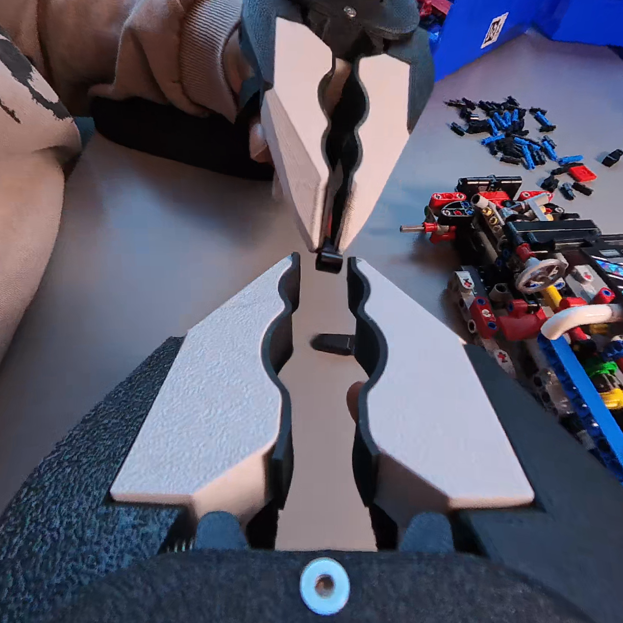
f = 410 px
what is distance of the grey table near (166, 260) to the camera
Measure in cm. 25.0 cm
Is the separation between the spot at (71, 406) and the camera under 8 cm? Nope
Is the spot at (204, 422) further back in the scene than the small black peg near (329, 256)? Nope
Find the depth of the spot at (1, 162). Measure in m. 0.215 m
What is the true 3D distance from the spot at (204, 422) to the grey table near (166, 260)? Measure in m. 0.193 m
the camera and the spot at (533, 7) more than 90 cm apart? Nope
